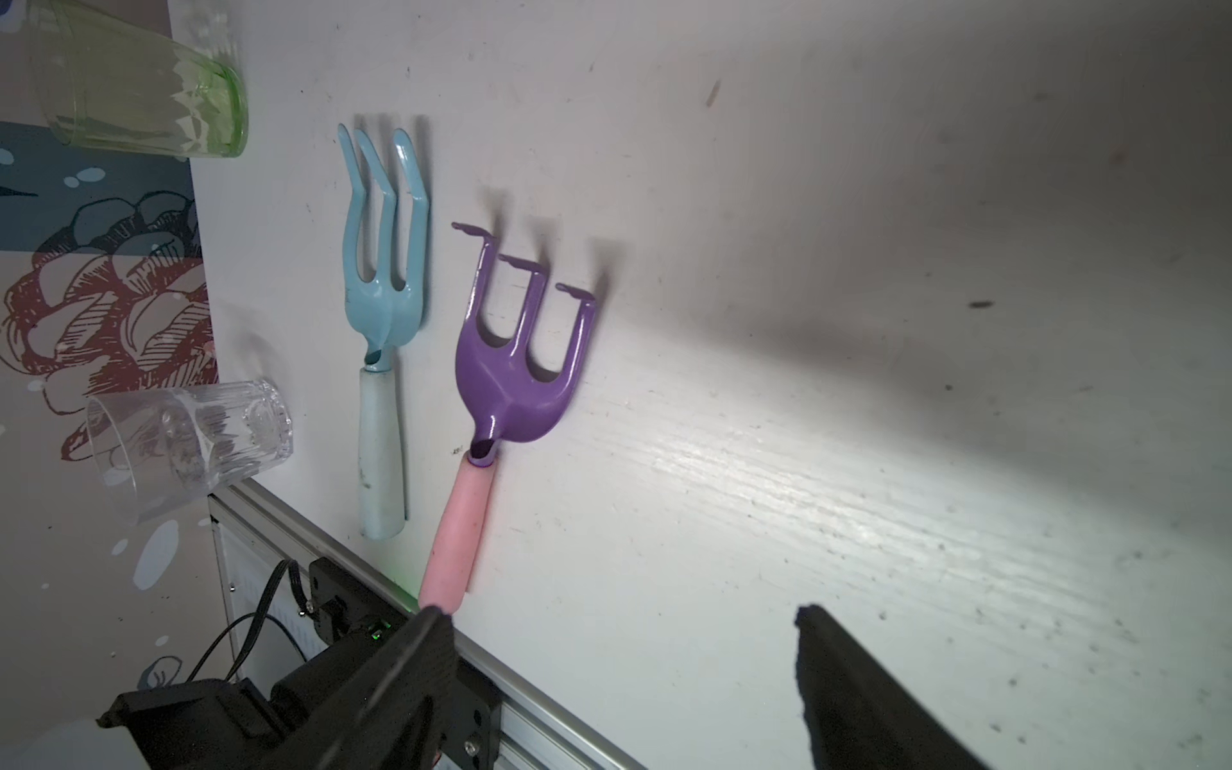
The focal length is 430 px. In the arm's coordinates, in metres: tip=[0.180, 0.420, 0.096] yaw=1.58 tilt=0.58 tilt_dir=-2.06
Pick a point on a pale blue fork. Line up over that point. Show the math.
Pale blue fork: pixel (382, 311)
Going straight down, the gripper lands at: (728, 482)
Offset right in the picture ≈ -0.192 m
Offset up in the picture ≈ 0.057 m
Picture right, in the arm's axes = (cos(yaw), sin(yaw)) = (cos(1.58), sin(1.58)) = (-0.009, 1.000)
Picture up, in the arm's axes = (-sin(yaw), cos(yaw)) = (-1.000, -0.009)
Move = offset right · picture right + offset up · picture up = -0.192 · (-0.009, 1.000) + 0.057 · (-1.000, -0.009) = (-0.055, -0.193) m
Target = tip + move = (0.180, 0.420) + (-0.055, -0.193) = (0.125, 0.227) m
Length of the move = √((-0.055)² + (-0.193)²) = 0.201 m
Lined up before moving (within 0.02 m)? 0.201 ≥ 0.02, so no
